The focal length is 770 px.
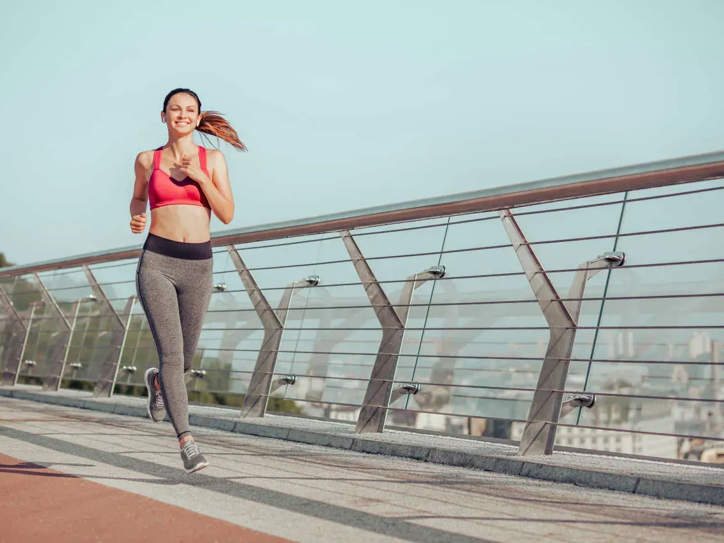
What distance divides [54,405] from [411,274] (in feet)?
15.7

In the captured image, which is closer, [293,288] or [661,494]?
[661,494]

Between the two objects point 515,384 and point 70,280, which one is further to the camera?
point 70,280

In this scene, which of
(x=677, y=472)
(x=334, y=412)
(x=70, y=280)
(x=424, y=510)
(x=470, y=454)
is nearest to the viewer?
(x=424, y=510)

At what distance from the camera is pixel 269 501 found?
112 inches

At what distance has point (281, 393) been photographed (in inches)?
237

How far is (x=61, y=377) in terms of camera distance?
9127 mm

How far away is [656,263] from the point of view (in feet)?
12.5

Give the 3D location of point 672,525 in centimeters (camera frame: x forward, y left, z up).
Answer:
(251, -102, -84)

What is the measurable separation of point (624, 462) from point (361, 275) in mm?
2217

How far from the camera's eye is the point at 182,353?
3.55 m

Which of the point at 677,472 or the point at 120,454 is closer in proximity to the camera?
the point at 677,472

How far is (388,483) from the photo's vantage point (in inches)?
133

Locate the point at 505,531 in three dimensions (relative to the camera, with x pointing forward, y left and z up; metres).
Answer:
(2.39, -0.45, -0.81)

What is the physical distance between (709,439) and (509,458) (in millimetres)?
939

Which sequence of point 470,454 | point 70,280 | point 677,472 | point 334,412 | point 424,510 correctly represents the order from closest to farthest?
point 424,510 → point 677,472 → point 470,454 → point 334,412 → point 70,280

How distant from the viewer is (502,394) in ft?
14.5

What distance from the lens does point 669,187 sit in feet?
12.1

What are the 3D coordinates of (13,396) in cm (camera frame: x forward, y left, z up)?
(902, 410, -147)

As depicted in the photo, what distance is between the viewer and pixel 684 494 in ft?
9.79

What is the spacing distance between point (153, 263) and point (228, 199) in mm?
472

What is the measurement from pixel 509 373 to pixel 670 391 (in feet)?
3.46

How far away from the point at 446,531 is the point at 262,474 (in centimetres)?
137
